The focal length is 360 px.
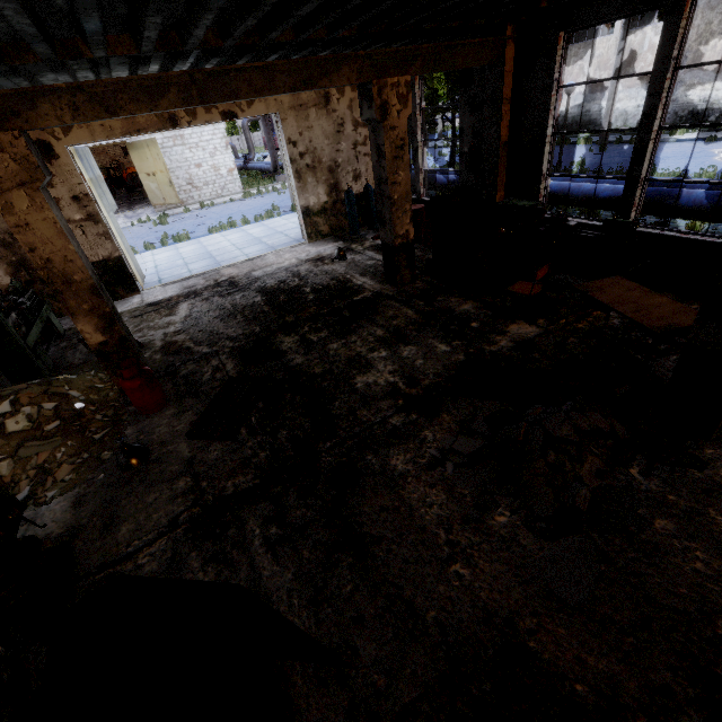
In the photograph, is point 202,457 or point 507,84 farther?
point 507,84

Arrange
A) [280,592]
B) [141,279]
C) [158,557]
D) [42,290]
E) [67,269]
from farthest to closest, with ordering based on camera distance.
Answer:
[141,279] → [42,290] → [67,269] → [158,557] → [280,592]

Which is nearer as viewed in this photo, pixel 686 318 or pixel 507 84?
pixel 686 318

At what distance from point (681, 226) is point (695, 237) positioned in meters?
4.65

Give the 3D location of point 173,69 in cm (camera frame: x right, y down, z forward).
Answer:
(-300, -465, 576)

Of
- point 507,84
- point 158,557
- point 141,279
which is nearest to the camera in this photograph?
point 158,557

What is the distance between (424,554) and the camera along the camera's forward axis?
134 inches

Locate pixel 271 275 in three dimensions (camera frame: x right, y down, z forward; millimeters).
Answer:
(-2626, -2494, 10570)

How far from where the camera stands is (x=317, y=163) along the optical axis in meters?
11.8

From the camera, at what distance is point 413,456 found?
4.39 m

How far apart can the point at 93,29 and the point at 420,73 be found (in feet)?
17.8

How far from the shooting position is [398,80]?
649 centimetres

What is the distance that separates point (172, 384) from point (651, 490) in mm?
7002

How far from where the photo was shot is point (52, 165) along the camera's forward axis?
8820mm

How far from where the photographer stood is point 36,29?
3176mm

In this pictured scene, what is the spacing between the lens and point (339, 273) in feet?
32.5

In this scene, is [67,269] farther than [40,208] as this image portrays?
Yes

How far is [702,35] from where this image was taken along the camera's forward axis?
63.7 ft

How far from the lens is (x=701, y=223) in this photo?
8.77m

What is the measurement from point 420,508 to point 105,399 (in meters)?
5.82

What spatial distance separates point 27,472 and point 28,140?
14.6 ft

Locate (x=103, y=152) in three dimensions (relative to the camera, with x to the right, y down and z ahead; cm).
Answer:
(-4432, -3578, 6206)

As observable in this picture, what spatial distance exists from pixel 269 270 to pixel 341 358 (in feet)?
19.4
